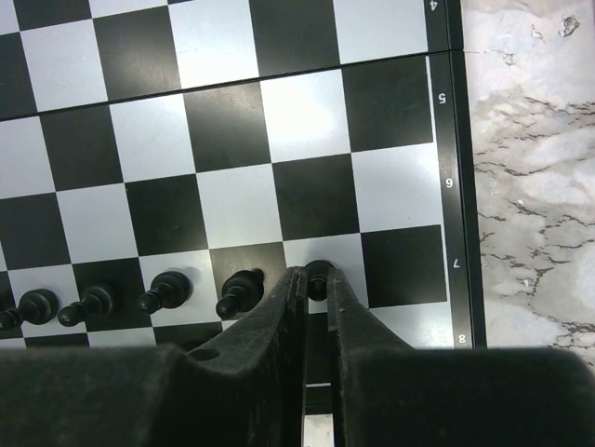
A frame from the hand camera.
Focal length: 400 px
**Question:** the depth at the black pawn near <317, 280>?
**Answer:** approx. 157 millimeters

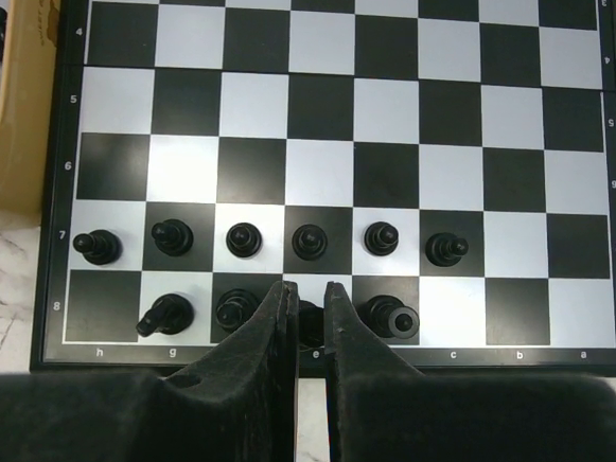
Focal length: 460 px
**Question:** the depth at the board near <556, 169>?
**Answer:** approx. 220 millimeters

